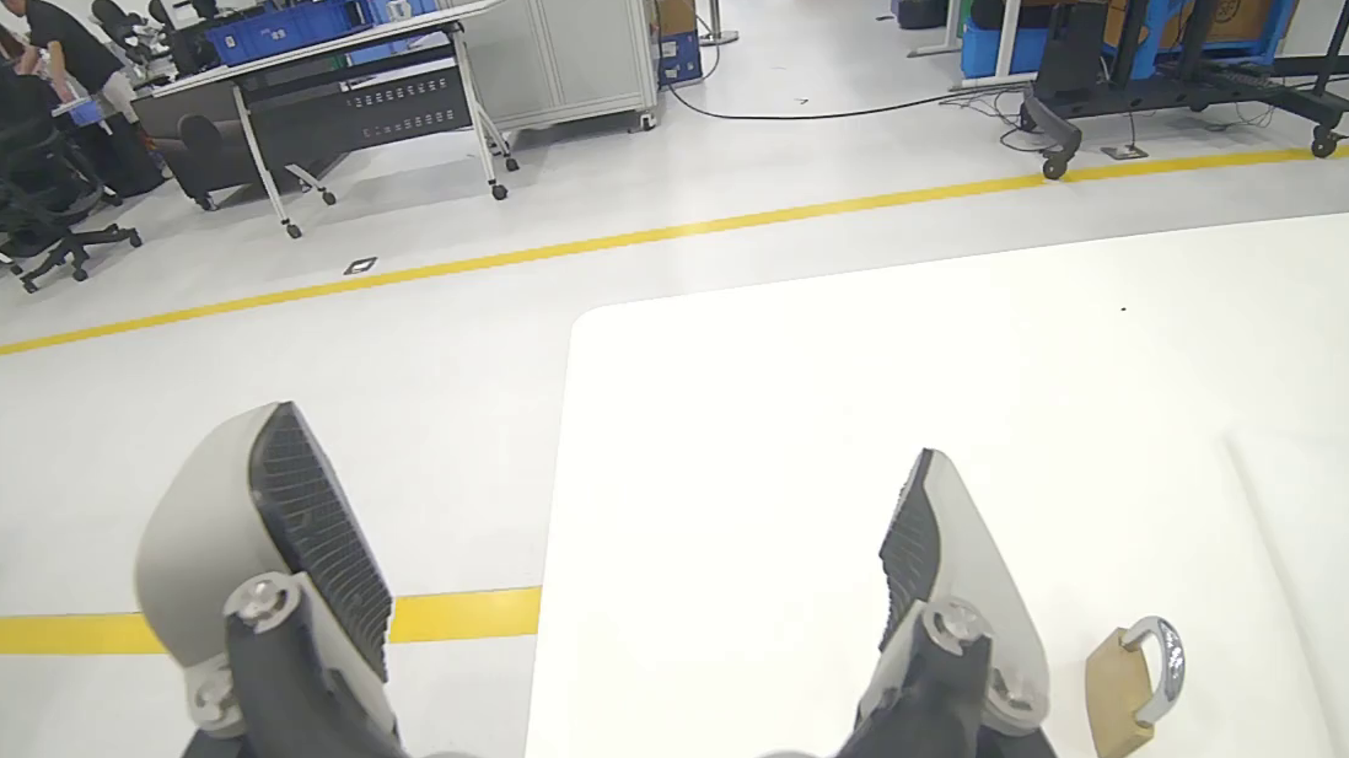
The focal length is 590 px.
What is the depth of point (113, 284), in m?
2.894
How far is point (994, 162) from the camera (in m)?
2.215
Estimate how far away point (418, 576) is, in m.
1.293
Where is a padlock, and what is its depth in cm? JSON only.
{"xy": [1127, 694], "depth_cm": 21.8}
